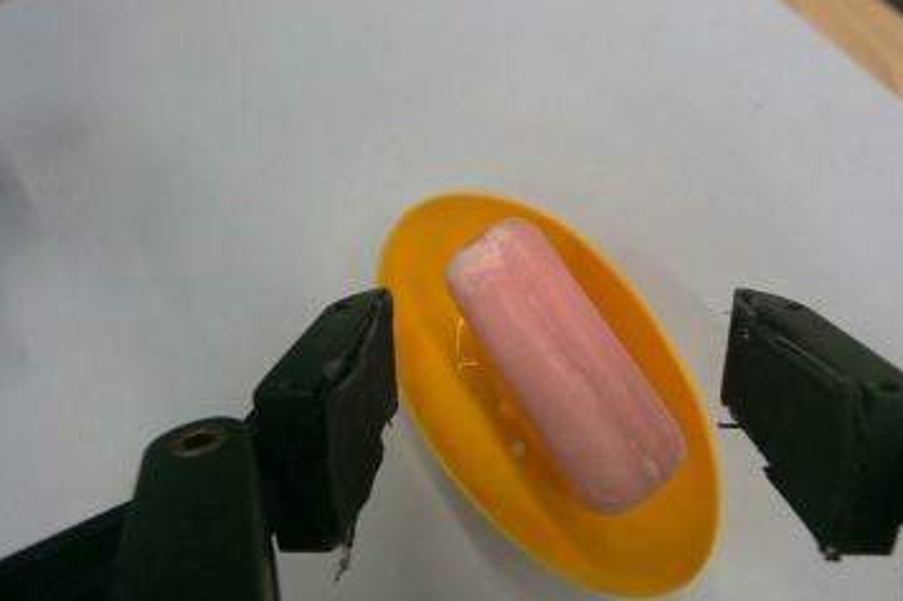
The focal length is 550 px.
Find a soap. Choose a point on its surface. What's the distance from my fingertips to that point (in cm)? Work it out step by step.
Where the fingertips would meet: pixel (557, 328), depth ≈ 11.2 cm
Soap: pixel (602, 422), depth ≈ 13.9 cm
Forward = object depth − fingertip depth = 13.9 − 11.2 = 2.7 cm
Right of the fingertips ≈ 1.3 cm
Down from the fingertips ≈ 2.5 cm
Total distance = √(forward² + right² + down²) = √(2.7² + 1.3² + 2.5²) = 3.9 cm
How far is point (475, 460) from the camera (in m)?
0.164
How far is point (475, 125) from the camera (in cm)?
25.2
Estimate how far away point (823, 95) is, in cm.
24.8
